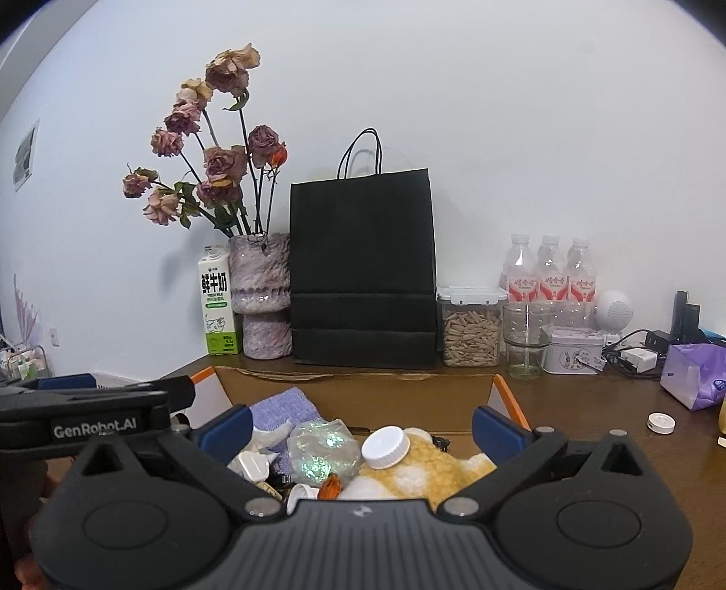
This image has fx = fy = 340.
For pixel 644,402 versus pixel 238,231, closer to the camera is pixel 644,402.
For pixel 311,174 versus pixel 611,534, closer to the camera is pixel 611,534.
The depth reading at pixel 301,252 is 58 centimetres.
